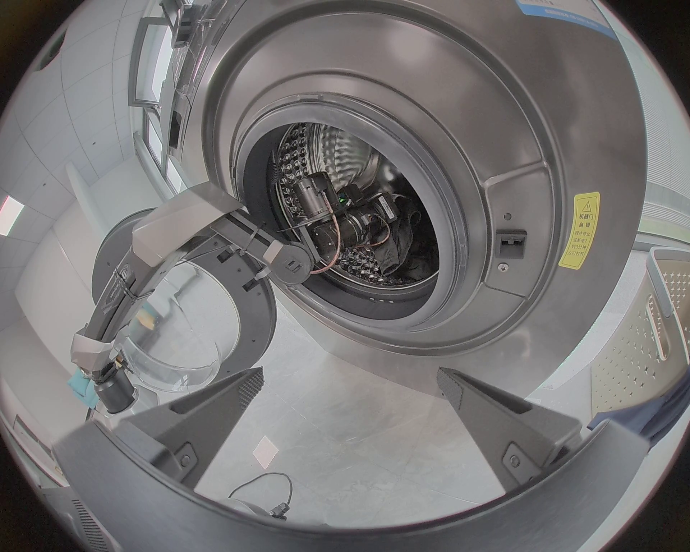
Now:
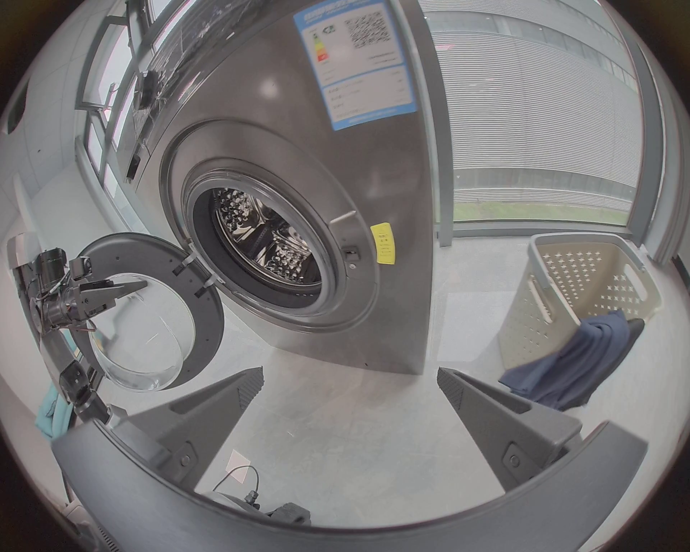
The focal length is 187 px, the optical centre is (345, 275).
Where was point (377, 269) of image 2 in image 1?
[548, 276]
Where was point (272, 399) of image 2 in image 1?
[318, 412]
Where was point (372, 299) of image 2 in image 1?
[509, 323]
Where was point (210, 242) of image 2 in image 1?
[265, 222]
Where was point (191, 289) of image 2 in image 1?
[239, 280]
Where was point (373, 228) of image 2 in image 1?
[577, 198]
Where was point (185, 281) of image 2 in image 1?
[232, 271]
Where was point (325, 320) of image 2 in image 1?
[412, 339]
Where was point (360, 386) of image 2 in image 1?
[428, 416]
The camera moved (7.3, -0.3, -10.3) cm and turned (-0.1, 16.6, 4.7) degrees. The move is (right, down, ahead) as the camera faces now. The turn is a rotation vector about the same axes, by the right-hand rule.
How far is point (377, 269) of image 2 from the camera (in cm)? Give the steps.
Match in image 1: (548, 276)
Lens distortion: too large to triangulate
Depth ≈ 23.5 cm
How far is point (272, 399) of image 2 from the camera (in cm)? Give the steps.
Match in image 1: (318, 412)
Lens distortion: too large to triangulate
Depth ≈ 56.5 cm
